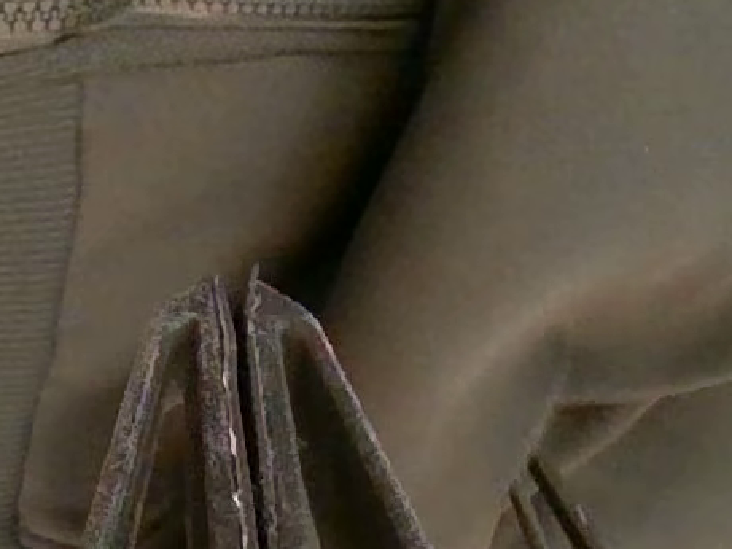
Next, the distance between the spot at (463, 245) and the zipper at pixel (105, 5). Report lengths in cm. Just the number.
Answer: 9.2
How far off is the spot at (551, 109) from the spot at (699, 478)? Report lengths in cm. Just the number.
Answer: 17.7
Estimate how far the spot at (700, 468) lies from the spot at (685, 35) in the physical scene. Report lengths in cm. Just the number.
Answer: 16.7
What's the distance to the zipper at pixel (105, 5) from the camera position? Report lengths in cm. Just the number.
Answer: 19.7
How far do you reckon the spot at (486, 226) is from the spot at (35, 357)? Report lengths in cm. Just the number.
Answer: 10.1
